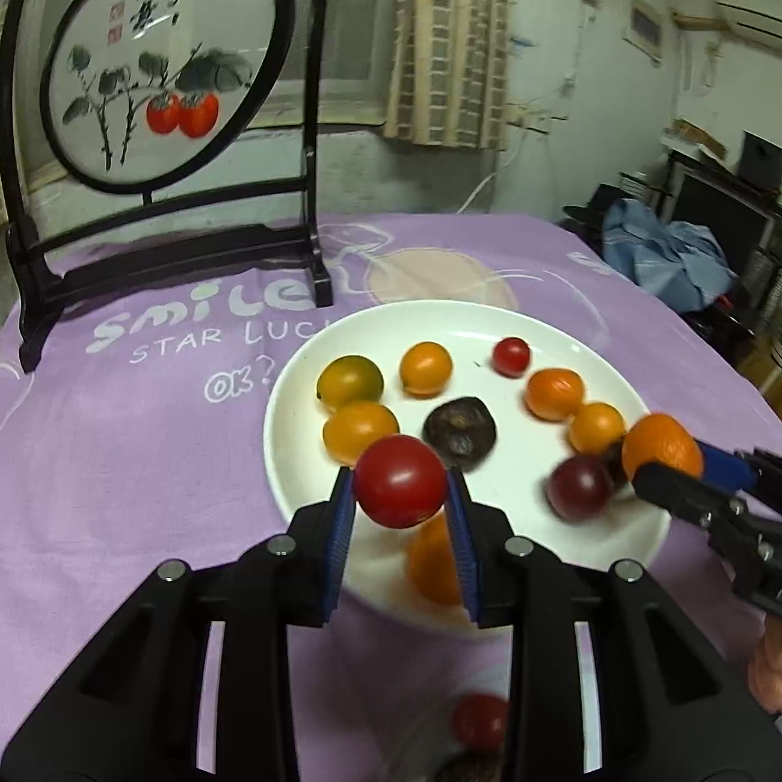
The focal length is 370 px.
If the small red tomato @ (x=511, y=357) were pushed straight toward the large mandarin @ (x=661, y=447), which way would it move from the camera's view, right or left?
right
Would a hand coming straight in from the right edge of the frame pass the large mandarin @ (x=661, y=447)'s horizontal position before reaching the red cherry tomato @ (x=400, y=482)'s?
yes
